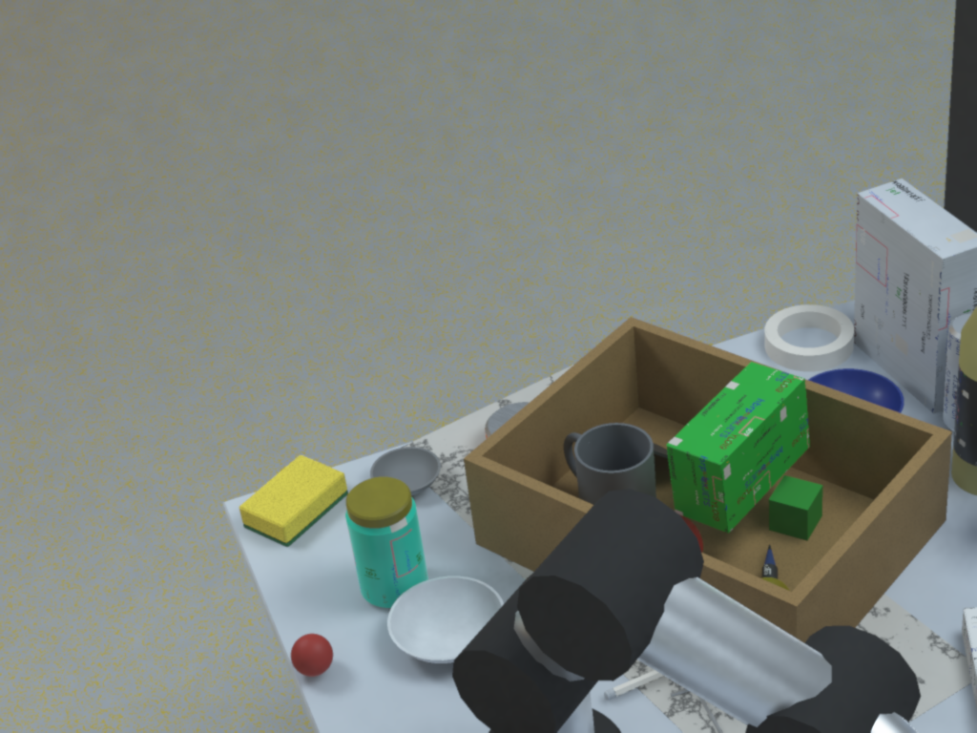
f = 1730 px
**Question:** Guess how far the point at (560, 361) is from the lens. Round it.
**Answer:** 321 centimetres

**Question:** How far away does the point at (530, 450) sit from the point where this was shot? Round it.
**Answer:** 188 centimetres

**Question:** Check whether the distance from the camera to the jar at pixel (384, 539) is below 75 centimetres.
**Answer:** no

**Question:** the depth at the pencil at pixel (632, 684)? Round it.
**Answer:** 168 centimetres

**Question:** Between the point at (797, 455) and the pencil at pixel (632, 684), what's the distance? Round it.
**Answer:** 32 centimetres

